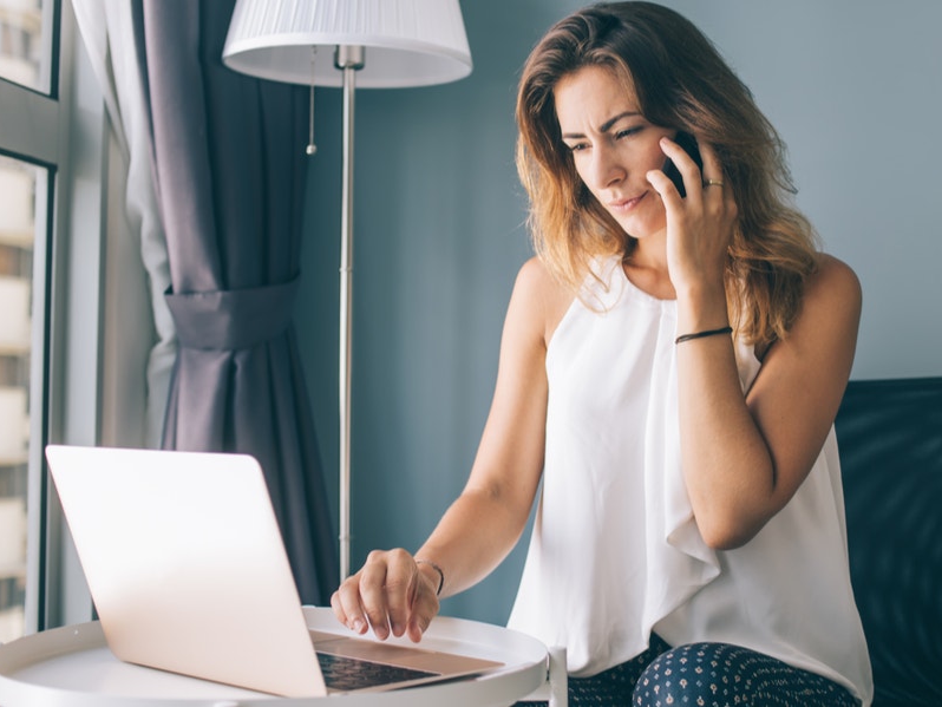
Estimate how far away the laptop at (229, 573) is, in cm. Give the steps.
Edges: (46, 448), (499, 665)
Actual size ~ 34.5 cm
Apparent size = sqrt((499 - 46)**2 + (665 - 448)**2) = 502 px
Focal length ~ 1210 px
Distance from the camera = focal length * actual size / apparent size = 1210 * 34.5 / 502 = 83.2 cm
